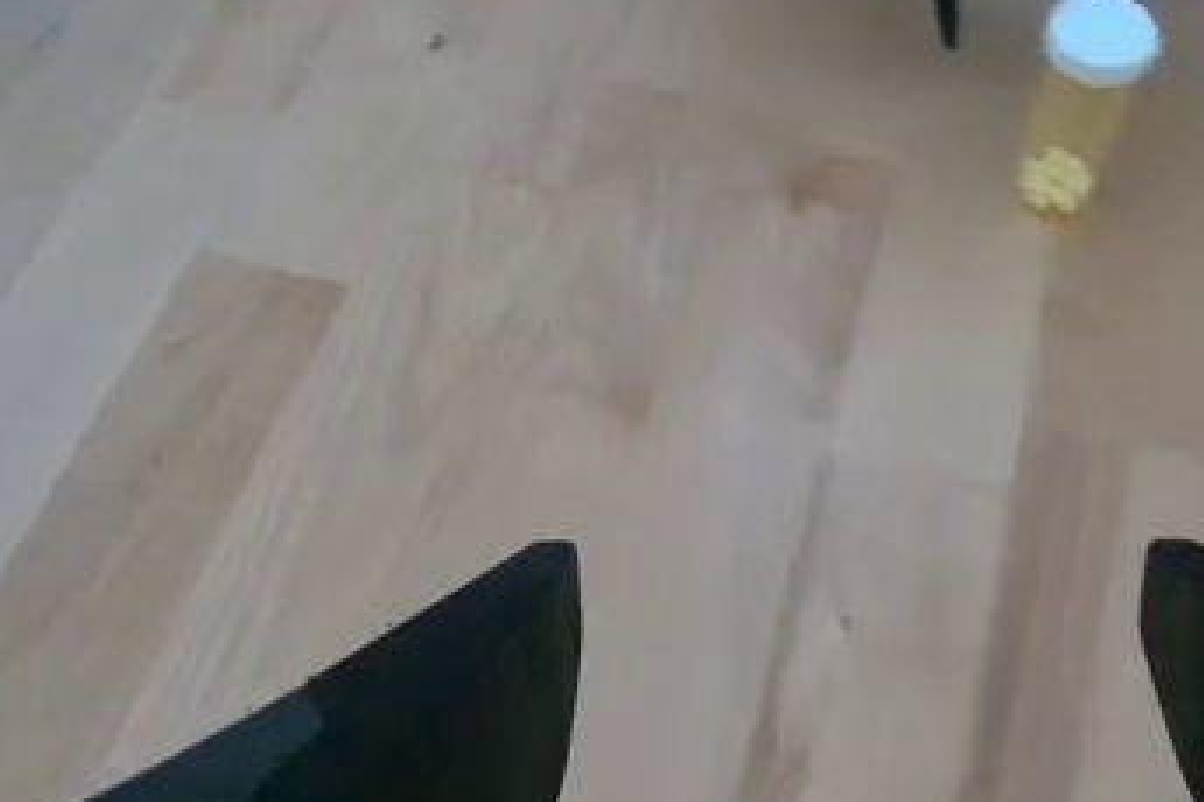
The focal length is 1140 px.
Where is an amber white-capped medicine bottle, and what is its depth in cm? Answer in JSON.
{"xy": [1100, 33], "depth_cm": 27.3}
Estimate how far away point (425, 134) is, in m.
0.341
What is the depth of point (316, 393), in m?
0.297
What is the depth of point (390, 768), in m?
0.066
